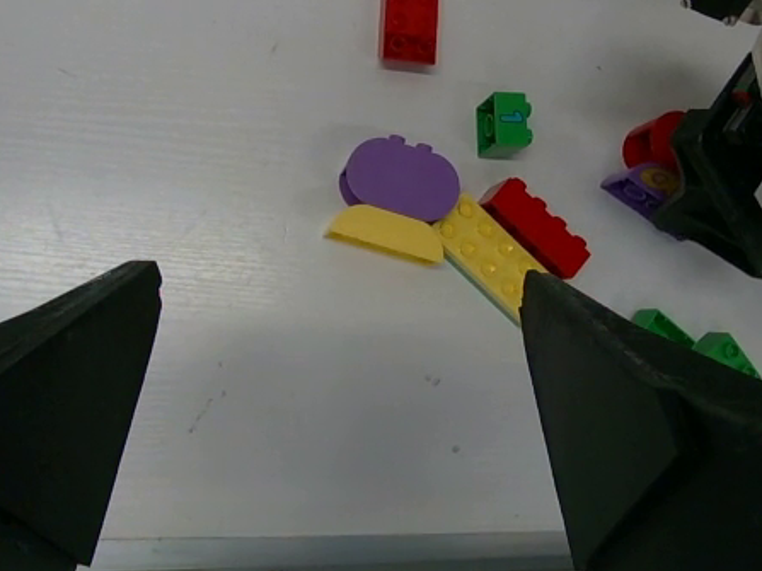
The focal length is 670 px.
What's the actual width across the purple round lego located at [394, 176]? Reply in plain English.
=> The true width of the purple round lego located at [394, 176] is 3.7 cm.
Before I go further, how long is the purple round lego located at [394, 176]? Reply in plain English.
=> From one end to the other, the purple round lego located at [394, 176] is roughly 6.3 cm.
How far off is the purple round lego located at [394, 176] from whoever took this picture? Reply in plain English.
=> From the viewpoint of this photo, the purple round lego located at [394, 176] is 36.2 cm away.
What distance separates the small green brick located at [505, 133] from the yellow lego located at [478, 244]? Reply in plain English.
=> The straight-line distance between the small green brick located at [505, 133] and the yellow lego located at [478, 244] is 6.4 cm.
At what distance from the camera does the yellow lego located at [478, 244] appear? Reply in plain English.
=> The distance between the lens and the yellow lego located at [478, 244] is 37.7 cm.
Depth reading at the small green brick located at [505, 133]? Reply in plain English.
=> Seen from the camera, the small green brick located at [505, 133] lies at a depth of 37.7 cm.
